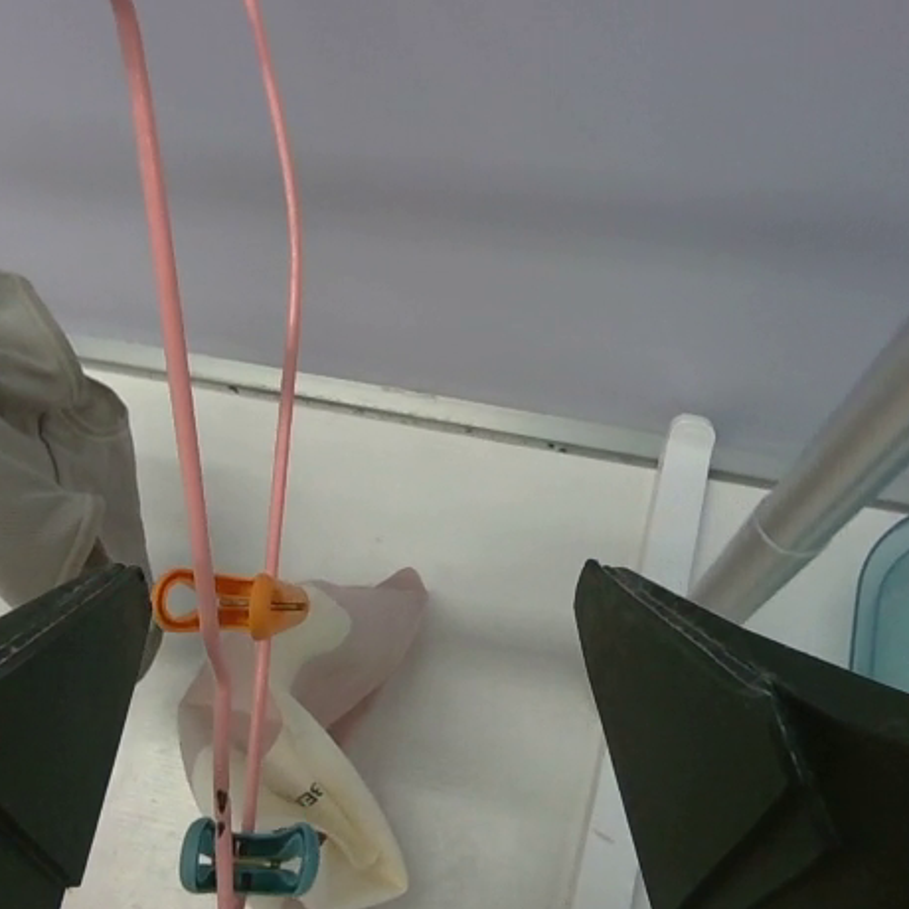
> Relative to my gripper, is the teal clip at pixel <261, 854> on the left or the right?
left
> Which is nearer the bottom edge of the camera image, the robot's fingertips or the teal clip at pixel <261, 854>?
the teal clip at pixel <261, 854>
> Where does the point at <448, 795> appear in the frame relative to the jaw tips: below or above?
below
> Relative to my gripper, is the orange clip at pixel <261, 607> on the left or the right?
left
